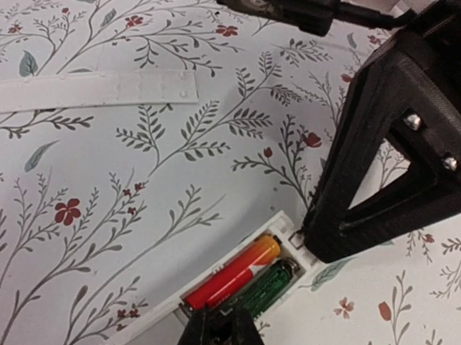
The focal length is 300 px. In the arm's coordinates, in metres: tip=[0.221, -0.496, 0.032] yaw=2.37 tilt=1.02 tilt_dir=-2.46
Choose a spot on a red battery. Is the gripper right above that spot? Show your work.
Red battery: pixel (226, 283)
Where the gripper would land: (219, 320)
Gap right in the image ≈ 0.003 m
Gap up in the image ≈ 0.014 m
Image right, in the arm's axes = (cos(yaw), sin(yaw)) = (cos(2.37), sin(2.37)) = (-0.717, 0.697)
Image up, in the arm's axes = (-sin(yaw), cos(yaw)) = (-0.697, -0.717)
Move = gap right × image right + gap up × image up = 0.003 × (-0.717, 0.697) + 0.014 × (-0.697, -0.717) = (-0.012, -0.008) m
Target = tip + move = (0.221, -0.496) + (-0.012, -0.008) = (0.209, -0.504) m
Length of the move = √((-0.012)² + (-0.008)²) = 0.014 m
Lined up (within 0.02 m)? 0.014 < 0.02, so yes
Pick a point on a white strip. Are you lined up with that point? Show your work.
White strip: pixel (94, 89)
Where the gripper would land: (219, 320)
Gap right in the image ≈ -0.074 m
Gap up in the image ≈ 0.126 m
Image right, in the arm's axes = (cos(yaw), sin(yaw)) = (cos(2.37), sin(2.37)) = (-0.717, 0.697)
Image up, in the arm's axes = (-sin(yaw), cos(yaw)) = (-0.697, -0.717)
Move = gap right × image right + gap up × image up = -0.074 × (-0.717, 0.697) + 0.126 × (-0.697, -0.717) = (-0.035, -0.142) m
Target = tip + move = (0.221, -0.496) + (-0.035, -0.142) = (0.186, -0.638) m
Length of the move = √((-0.035)² + (-0.142)²) = 0.146 m
Lined up (within 0.02 m)? 0.146 ≥ 0.02, so no
